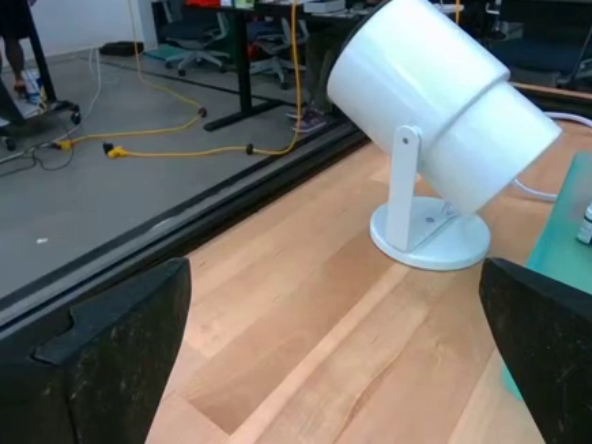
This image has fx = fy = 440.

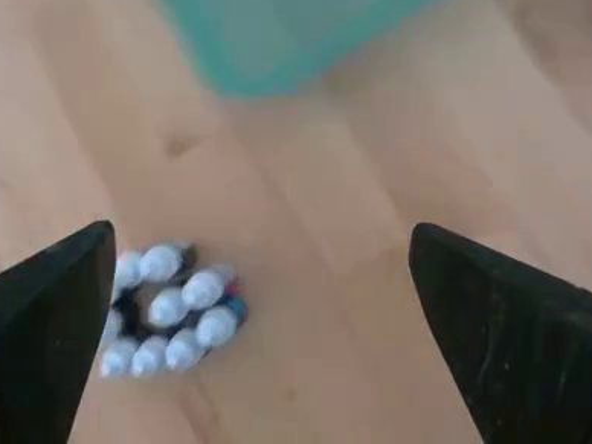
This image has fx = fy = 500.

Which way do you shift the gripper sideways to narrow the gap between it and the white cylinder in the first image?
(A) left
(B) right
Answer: B
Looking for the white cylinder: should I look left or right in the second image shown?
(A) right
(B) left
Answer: B
